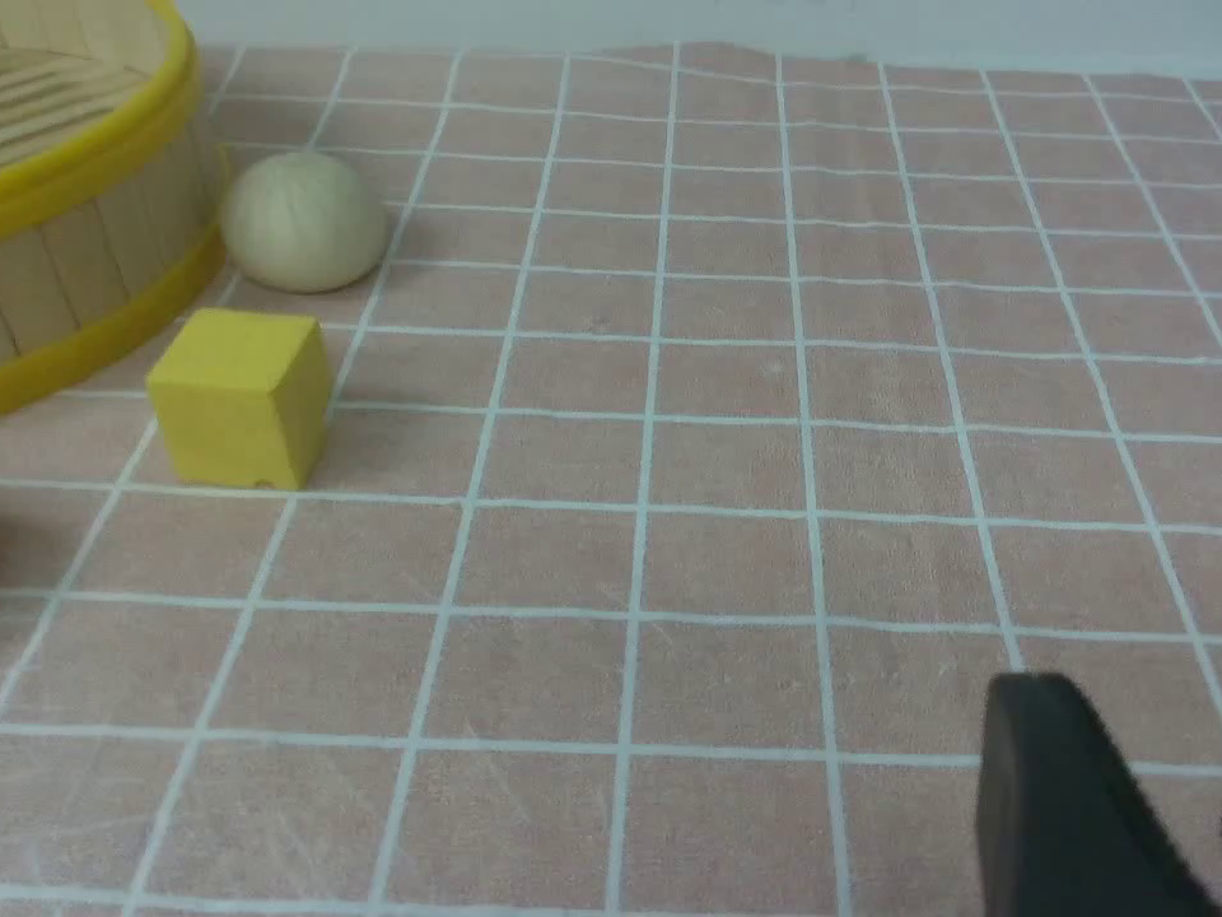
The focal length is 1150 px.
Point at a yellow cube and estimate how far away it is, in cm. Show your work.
Pixel: (241, 380)
Edges: (149, 391), (326, 406)
Size in the image = √((326 - 149)² + (406 - 391)²) = 178 px
Real size ≈ 4.7 cm
Depth = focal length × real size / size in the image = 1150 × 4.7 / 178 = 30.4 cm
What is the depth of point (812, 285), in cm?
41.6
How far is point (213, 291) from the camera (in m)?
0.404
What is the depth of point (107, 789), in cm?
25.8
